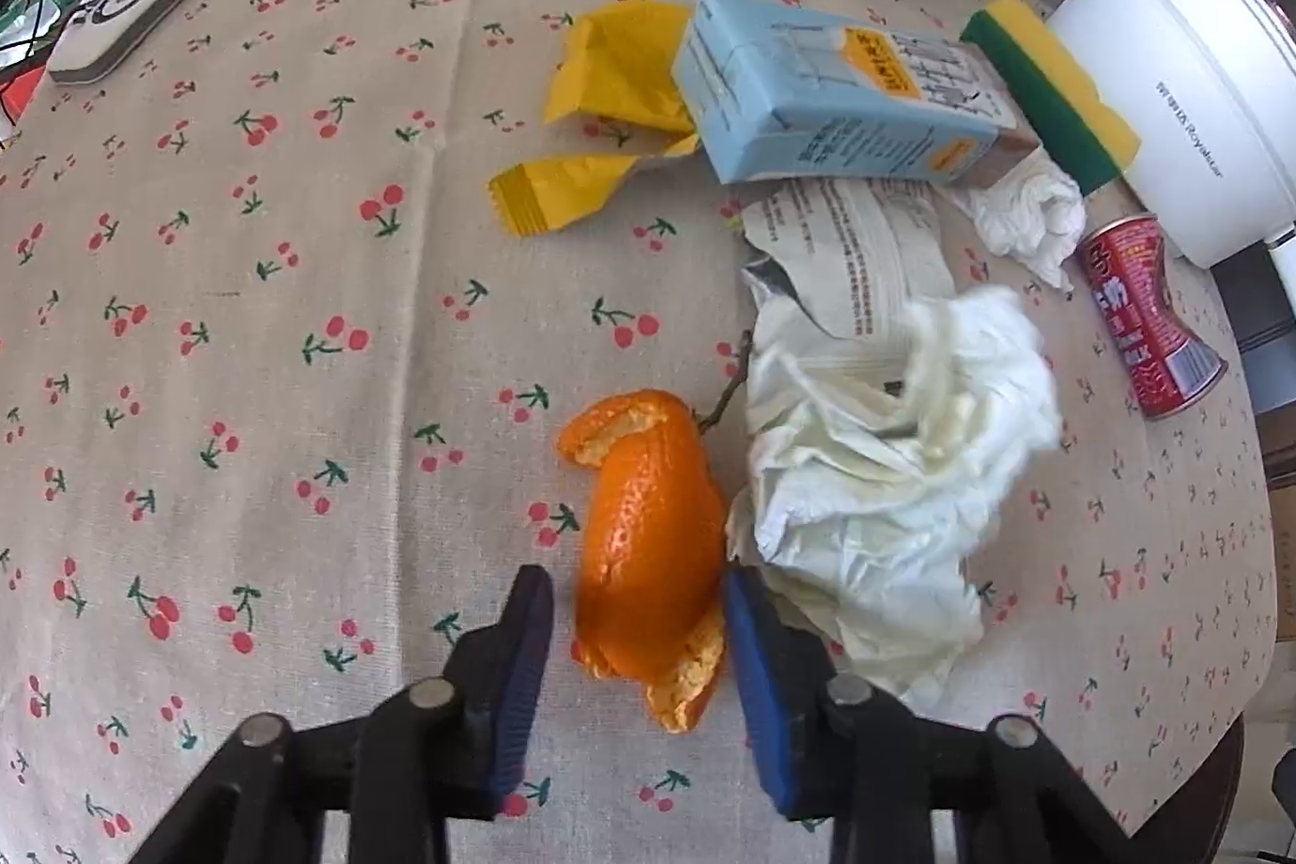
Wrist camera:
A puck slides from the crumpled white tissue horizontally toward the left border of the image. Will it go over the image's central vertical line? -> yes
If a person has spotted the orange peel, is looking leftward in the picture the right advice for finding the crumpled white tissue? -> no
